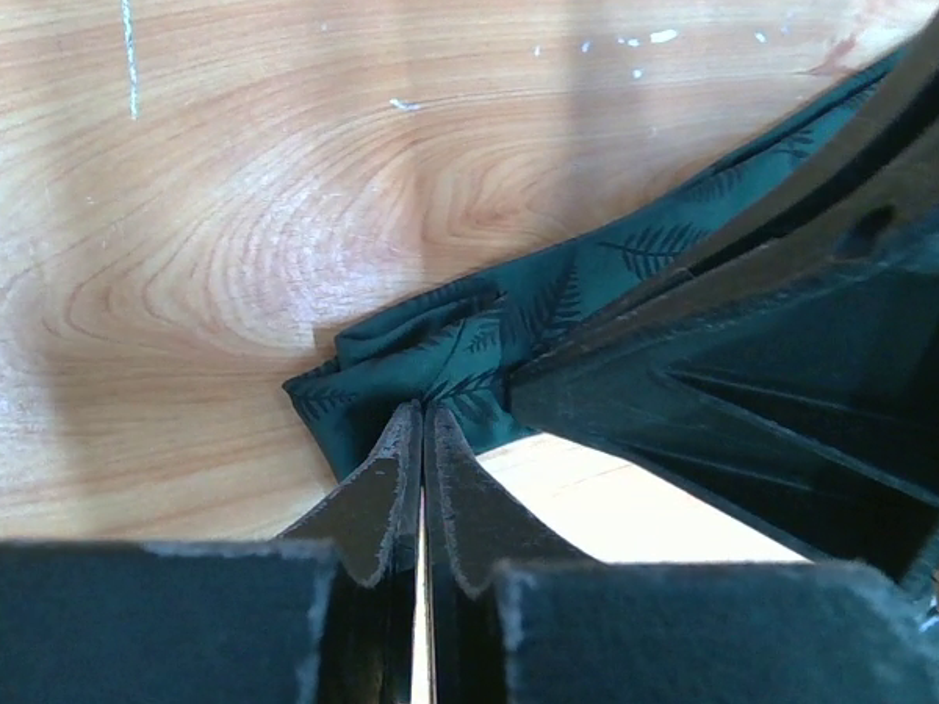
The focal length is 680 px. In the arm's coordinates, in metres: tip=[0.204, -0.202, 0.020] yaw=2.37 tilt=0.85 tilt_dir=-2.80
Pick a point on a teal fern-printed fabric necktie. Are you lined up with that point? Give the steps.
Teal fern-printed fabric necktie: pixel (434, 351)
Going straight down, the gripper lands at: (397, 405)
Error right in the picture ~ 0.006 m
Error up in the picture ~ 0.014 m
Picture right, in the arm's axes = (cos(yaw), sin(yaw)) = (cos(2.37), sin(2.37)) = (-0.717, 0.697)
Picture up, in the arm's axes = (-sin(yaw), cos(yaw)) = (-0.697, -0.717)
Move = error right * picture right + error up * picture up = 0.006 * (-0.717, 0.697) + 0.014 * (-0.697, -0.717) = (-0.014, -0.006) m
Goal = tip + move = (0.204, -0.202) + (-0.014, -0.006) = (0.190, -0.208) m
Distance to move = sqrt((-0.014)**2 + (-0.006)**2) = 0.015 m
Lined up (within 0.02 m)? 0.015 < 0.02, so yes
